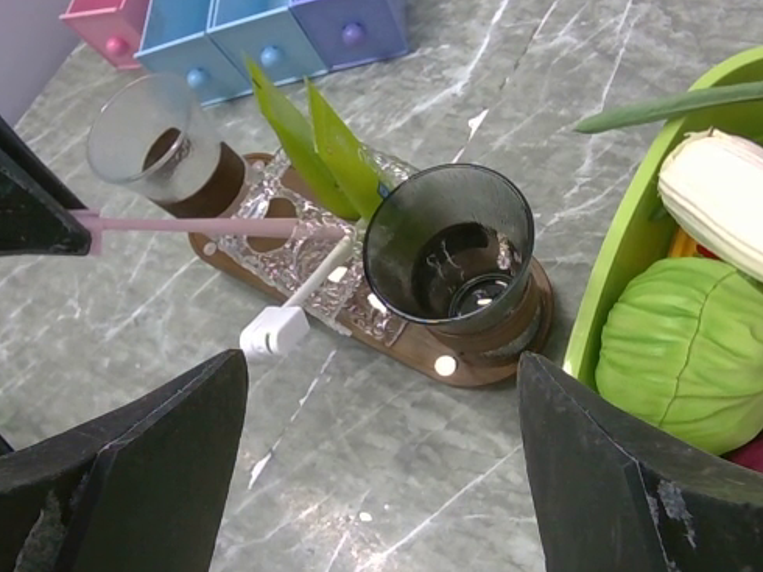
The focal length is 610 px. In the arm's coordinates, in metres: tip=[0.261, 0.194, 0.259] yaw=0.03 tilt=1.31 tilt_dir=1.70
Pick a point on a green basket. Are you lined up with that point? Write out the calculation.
Green basket: pixel (636, 240)
Going straight down, the gripper lands at: (541, 481)
Gap right in the image: about 0.070 m
Gap up in the image: about 0.115 m
Image right, in the arm's axes = (cos(yaw), sin(yaw)) = (cos(0.03), sin(0.03)) = (1.000, 0.030)
Image up, in the arm's axes = (-sin(yaw), cos(yaw)) = (-0.030, 1.000)
Move = gap right * image right + gap up * image up = 0.070 * (1.000, 0.030) + 0.115 * (-0.030, 1.000) = (0.067, 0.117) m
Goal = tip + move = (0.261, 0.194) + (0.067, 0.117) = (0.328, 0.311) m
Distance to move = sqrt(0.067^2 + 0.117^2) = 0.135 m
Lined up (within 0.02 m)? 0.135 >= 0.02, so no
